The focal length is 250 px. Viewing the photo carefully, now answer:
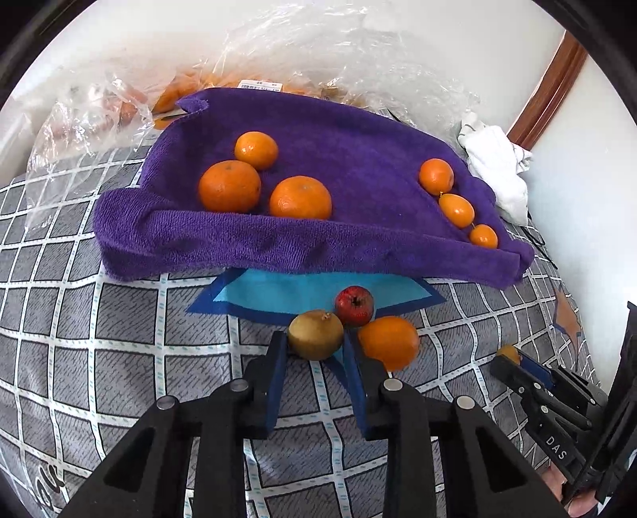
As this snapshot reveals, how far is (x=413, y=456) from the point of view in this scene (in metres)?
0.05

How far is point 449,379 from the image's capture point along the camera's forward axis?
14.0cm

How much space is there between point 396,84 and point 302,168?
10.47 inches

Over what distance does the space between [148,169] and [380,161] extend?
0.23 metres

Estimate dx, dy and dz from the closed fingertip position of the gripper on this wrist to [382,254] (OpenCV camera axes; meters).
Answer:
(0.042, -0.049, 0.017)

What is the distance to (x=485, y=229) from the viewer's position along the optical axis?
201 millimetres

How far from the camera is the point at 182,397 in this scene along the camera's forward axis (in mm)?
95

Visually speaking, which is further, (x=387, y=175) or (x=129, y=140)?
(x=387, y=175)

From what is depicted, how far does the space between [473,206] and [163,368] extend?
0.33 metres

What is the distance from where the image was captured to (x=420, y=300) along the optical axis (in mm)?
168

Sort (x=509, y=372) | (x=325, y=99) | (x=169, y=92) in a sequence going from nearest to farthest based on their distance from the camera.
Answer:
(x=509, y=372) → (x=169, y=92) → (x=325, y=99)

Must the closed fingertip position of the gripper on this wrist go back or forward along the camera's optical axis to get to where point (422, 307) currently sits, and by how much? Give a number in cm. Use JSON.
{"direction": "forward", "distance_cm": 3.5}

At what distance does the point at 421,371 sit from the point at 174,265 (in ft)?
0.53

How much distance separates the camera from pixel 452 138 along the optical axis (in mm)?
355

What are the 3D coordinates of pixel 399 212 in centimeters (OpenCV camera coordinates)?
(7.6, -5.8, 20.6)

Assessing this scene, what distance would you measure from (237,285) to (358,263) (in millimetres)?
74

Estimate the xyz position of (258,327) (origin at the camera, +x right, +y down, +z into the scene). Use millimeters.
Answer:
(-30, 27, 126)

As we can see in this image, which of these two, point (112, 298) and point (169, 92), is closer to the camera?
point (112, 298)

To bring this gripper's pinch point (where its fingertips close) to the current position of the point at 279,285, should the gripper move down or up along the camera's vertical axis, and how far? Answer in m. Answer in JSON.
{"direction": "up", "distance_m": 0.030}

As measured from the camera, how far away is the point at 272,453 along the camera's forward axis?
0.09 meters

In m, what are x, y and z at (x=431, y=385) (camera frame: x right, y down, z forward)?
(0.076, 0.071, 0.136)

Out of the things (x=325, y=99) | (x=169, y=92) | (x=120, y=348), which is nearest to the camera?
(x=120, y=348)

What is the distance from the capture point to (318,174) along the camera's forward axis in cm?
19.9

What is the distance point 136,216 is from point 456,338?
21.5 cm

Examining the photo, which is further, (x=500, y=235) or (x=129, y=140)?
(x=500, y=235)

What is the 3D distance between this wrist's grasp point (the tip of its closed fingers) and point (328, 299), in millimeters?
29

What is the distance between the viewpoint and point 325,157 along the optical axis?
0.22 metres
